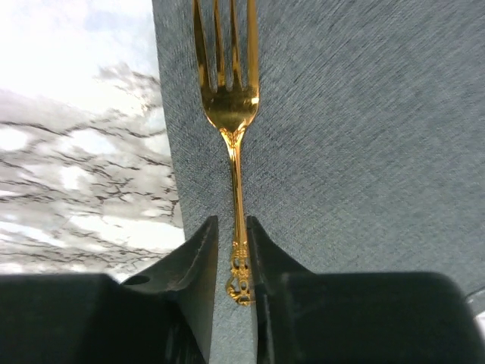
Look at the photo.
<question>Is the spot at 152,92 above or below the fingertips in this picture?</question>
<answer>above</answer>
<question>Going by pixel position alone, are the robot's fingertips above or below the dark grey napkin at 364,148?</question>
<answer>below</answer>
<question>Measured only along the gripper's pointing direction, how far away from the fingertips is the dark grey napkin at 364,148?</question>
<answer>3.6 centimetres</answer>
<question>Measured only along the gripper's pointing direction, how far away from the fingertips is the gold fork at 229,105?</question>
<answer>3.7 centimetres</answer>
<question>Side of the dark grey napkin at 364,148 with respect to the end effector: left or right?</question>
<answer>right</answer>
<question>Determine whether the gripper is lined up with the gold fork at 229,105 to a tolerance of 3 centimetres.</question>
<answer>no</answer>
